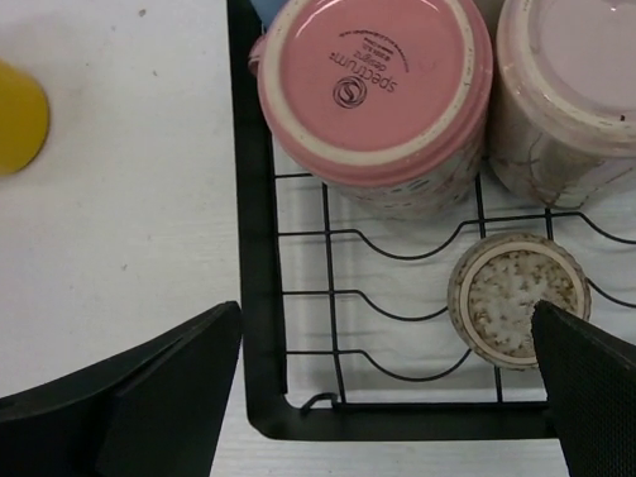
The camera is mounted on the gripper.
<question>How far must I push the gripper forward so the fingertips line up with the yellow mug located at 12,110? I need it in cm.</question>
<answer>19.4 centimeters</answer>
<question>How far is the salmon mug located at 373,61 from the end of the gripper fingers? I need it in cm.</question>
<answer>8.7 centimeters</answer>
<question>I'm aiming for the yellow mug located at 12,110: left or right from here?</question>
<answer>left</answer>
